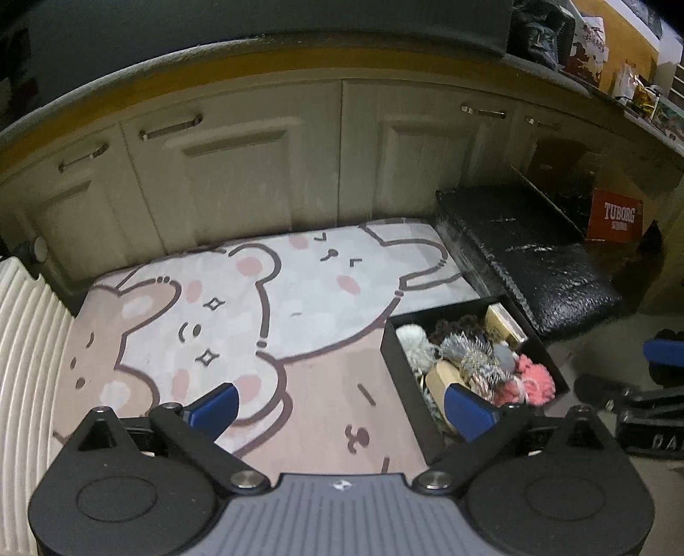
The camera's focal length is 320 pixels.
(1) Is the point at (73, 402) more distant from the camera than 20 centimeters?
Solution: yep
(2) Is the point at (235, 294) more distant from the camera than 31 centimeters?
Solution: yep
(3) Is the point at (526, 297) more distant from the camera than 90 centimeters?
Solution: nope
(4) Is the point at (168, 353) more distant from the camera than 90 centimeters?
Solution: nope
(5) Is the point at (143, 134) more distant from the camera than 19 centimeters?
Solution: yep
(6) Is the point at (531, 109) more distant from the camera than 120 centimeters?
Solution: nope
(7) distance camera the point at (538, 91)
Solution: Roughly 42.1 centimeters.
